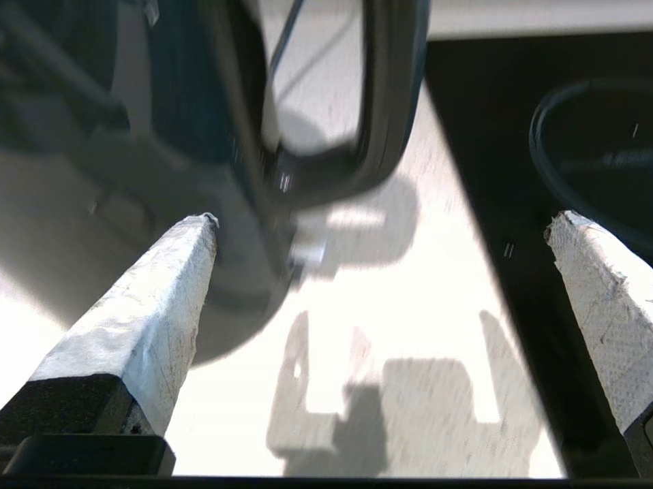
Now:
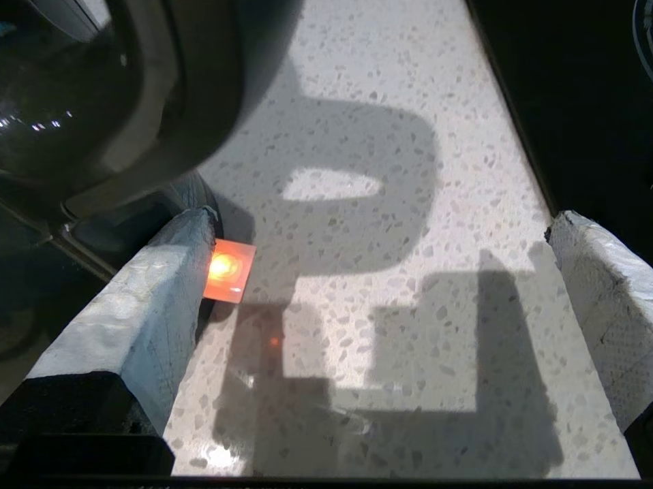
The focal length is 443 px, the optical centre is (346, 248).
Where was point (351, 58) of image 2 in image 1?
hidden
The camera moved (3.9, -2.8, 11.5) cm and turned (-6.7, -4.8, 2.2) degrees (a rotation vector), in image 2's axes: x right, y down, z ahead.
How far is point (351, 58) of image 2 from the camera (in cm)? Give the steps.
Same point in image 1: hidden, so can't triangulate
Estimated depth ≈ 22.2 cm
